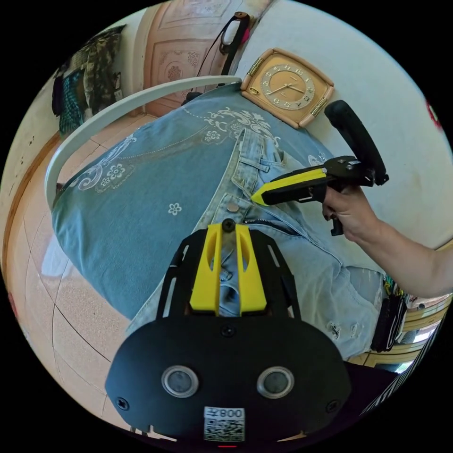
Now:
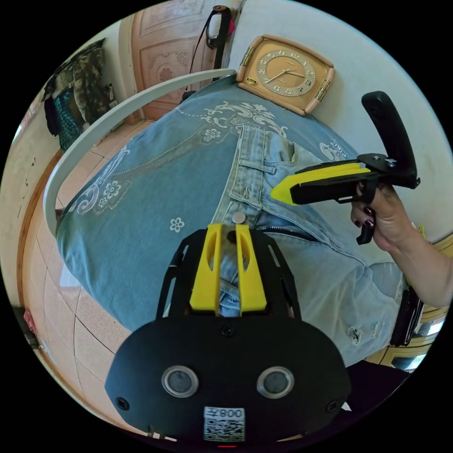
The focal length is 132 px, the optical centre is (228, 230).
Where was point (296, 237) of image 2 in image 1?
[279, 230]
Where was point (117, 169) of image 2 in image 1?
[122, 154]
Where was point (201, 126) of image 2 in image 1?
[204, 127]
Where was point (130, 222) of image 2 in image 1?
[131, 203]
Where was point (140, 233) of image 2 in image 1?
[140, 213]
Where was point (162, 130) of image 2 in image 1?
[168, 125]
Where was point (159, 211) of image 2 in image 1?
[159, 196]
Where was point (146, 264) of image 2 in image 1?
[142, 241]
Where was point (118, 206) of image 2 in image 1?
[121, 187]
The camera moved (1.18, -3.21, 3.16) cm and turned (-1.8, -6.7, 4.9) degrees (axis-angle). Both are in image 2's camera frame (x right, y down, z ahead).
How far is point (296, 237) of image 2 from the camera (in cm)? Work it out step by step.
Match in image 1: (279, 230)
Lens distortion: too large to triangulate
Depth ≈ 23.4 cm
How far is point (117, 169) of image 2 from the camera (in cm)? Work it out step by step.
Match in image 1: (122, 154)
Lens distortion: too large to triangulate
Depth ≈ 22.7 cm
